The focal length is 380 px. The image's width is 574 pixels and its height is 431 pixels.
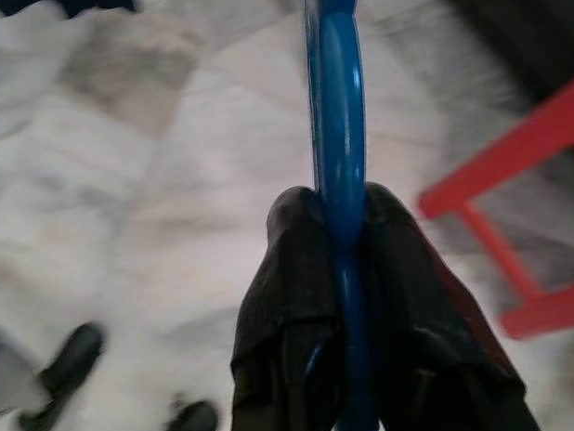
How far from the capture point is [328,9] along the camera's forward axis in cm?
7.5

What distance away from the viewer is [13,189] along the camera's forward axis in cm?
83.3

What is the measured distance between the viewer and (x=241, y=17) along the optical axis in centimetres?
97.7

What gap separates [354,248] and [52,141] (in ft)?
3.215

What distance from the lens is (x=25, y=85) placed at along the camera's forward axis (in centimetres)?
89.6

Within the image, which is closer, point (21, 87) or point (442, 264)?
point (442, 264)

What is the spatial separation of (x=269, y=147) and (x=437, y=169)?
397 millimetres

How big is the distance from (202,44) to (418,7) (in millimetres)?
591

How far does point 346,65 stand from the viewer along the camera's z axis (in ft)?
0.233

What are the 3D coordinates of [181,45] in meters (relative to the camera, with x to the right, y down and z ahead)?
(-0.266, -0.429, 0.941)

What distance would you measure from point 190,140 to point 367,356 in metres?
0.863

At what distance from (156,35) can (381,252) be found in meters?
1.056

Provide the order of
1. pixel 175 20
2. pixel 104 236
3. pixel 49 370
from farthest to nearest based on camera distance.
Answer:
pixel 175 20 → pixel 104 236 → pixel 49 370

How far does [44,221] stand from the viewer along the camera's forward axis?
0.813 metres

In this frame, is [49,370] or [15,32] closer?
[49,370]

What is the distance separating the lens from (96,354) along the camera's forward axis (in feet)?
2.250

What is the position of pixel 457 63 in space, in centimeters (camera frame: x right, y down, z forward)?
(44.1, -39.3, 96.5)

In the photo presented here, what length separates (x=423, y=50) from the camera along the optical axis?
3.185 ft

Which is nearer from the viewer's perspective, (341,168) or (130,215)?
(341,168)

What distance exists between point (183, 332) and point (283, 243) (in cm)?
72.9

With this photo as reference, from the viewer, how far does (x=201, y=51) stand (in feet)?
3.080

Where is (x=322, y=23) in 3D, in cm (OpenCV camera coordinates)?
(0.7, -3.9, 7.5)

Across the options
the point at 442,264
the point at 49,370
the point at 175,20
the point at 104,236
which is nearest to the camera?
the point at 442,264
